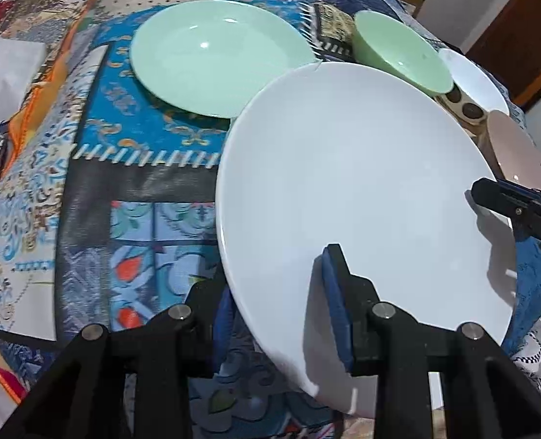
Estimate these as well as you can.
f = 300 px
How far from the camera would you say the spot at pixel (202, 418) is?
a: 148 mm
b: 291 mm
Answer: a
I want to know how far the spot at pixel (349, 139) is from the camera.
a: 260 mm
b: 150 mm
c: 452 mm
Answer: b
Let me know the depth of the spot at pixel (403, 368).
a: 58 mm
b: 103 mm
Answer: a
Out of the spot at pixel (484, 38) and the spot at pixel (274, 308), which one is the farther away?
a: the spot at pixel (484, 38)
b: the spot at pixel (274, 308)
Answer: a
